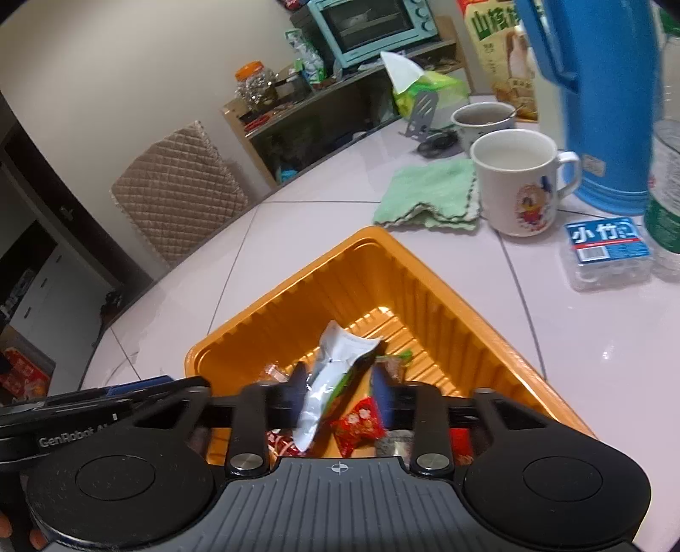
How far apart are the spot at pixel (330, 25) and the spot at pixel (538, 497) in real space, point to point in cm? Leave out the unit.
119.9
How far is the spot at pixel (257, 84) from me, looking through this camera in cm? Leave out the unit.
92.2
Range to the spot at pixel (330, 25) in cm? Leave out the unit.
78.4
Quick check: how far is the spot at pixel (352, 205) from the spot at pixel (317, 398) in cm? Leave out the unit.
29.1
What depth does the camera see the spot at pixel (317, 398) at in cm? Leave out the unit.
23.6
